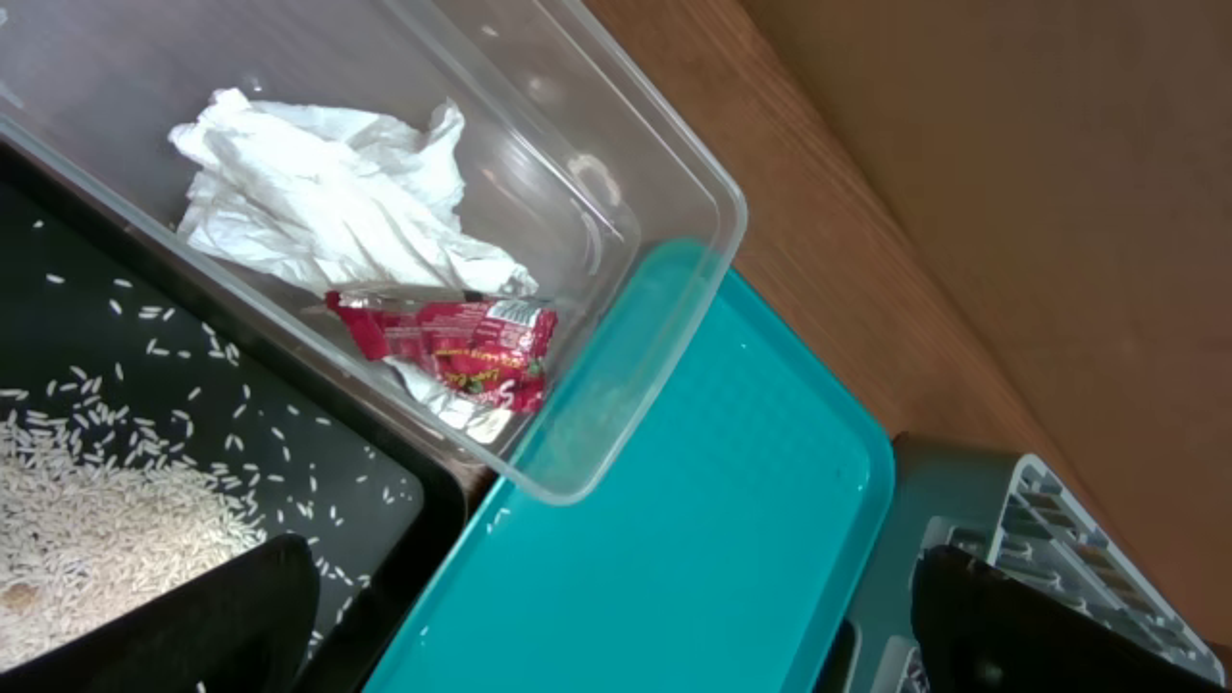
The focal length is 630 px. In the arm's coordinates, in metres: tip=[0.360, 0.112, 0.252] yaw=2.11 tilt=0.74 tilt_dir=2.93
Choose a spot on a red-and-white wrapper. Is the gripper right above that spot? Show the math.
Red-and-white wrapper: at (453, 343)
Going straight down, the gripper lands at: (345, 437)
Offset right in the picture ≈ 0.039 m
Offset up in the picture ≈ 0.046 m
Picture right, in the arm's axes = (cos(yaw), sin(yaw)) = (cos(2.11), sin(2.11)) = (-0.513, 0.858)
Picture up, in the arm's axes = (-sin(yaw), cos(yaw)) = (-0.858, -0.513)
Move = offset right × picture right + offset up × picture up = 0.039 × (-0.513, 0.858) + 0.046 × (-0.858, -0.513) = (-0.059, 0.010) m
Goal = tip + move = (0.360, 0.112) + (-0.059, 0.010) = (0.301, 0.122) m
Length of the move = √((-0.059)² + 0.010²) = 0.060 m
Lined up (within 0.02 m)? 0.060 ≥ 0.02, so no
